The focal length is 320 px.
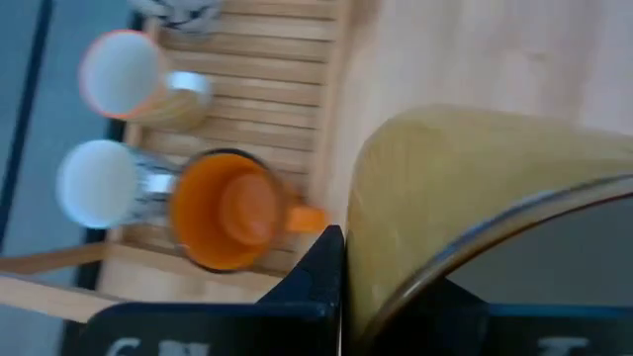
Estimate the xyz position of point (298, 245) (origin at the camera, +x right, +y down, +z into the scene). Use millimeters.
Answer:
(-25, 75, 371)

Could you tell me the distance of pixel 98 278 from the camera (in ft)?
1.325

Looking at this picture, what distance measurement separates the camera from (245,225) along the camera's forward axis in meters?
0.350

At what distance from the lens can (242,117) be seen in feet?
1.314

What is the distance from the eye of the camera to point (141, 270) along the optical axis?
0.396m

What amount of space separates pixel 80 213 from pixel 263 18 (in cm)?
30.6

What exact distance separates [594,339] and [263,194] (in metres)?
0.325

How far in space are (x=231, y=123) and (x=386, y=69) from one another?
200 millimetres

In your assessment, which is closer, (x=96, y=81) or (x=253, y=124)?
(x=96, y=81)

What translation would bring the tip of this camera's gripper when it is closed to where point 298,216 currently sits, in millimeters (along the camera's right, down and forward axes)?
(-30, 14, 196)

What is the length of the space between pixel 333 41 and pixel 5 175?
1.581 m

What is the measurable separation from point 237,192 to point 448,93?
0.869ft

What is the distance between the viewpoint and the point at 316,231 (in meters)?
0.328

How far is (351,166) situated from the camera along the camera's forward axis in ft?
1.232

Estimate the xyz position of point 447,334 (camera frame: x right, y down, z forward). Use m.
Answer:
(0.018, 0.022, 0.045)

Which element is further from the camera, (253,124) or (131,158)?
(253,124)

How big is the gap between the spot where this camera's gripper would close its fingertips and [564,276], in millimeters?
82

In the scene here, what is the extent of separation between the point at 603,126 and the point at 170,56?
519mm

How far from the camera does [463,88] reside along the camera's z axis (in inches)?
14.44

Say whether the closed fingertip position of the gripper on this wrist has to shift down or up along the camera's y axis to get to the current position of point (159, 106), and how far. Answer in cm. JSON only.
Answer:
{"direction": "up", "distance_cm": 9.5}

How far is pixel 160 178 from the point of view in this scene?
0.312 meters

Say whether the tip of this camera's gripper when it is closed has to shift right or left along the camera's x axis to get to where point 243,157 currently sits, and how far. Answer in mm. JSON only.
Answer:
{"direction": "left", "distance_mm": 81}

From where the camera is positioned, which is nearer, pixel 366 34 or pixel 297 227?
pixel 297 227

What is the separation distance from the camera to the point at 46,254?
0.325 metres

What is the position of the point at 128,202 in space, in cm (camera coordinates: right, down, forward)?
(-17.4, 1.9, 28.9)
